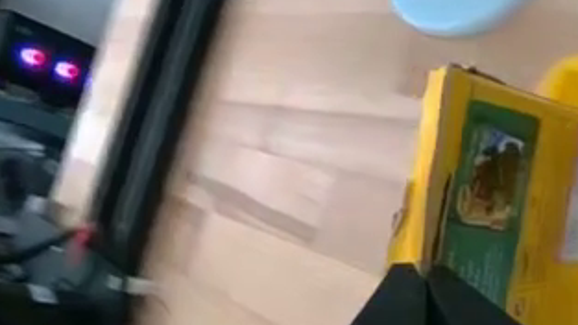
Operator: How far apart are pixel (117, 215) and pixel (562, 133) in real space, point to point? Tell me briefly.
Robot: Best guess: 406 mm.
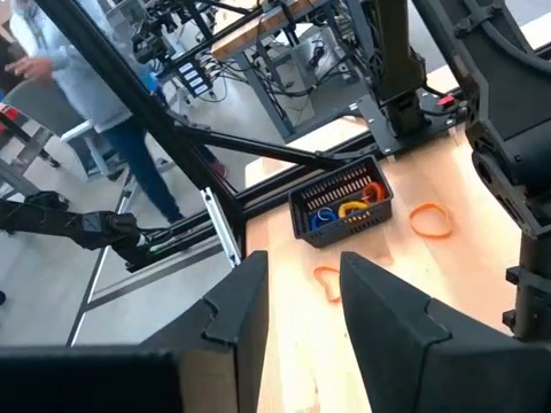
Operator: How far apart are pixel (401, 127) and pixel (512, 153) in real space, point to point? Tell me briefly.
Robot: Best guess: 434 mm.
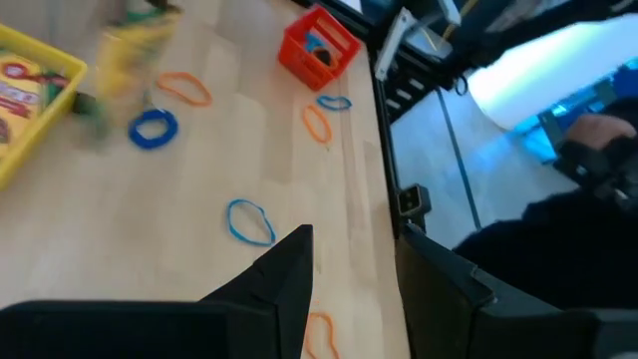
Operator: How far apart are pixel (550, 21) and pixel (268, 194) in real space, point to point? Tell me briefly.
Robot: Best guess: 647 mm.
